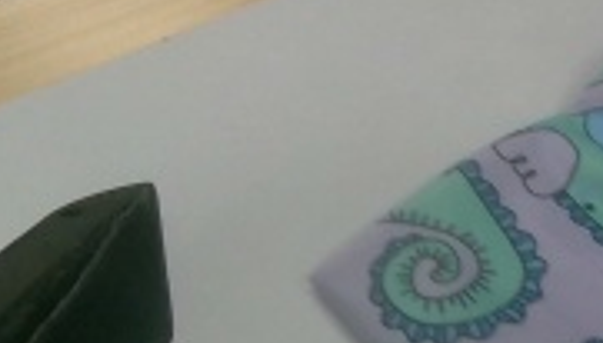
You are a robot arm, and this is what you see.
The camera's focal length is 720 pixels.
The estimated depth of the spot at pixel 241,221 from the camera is 20 centimetres.
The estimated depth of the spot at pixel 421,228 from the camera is 18 centimetres.
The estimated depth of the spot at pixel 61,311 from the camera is 8 centimetres.
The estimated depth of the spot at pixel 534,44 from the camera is 25 centimetres.
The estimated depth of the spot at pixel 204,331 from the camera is 18 centimetres.
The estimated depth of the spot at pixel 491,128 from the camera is 22 centimetres.
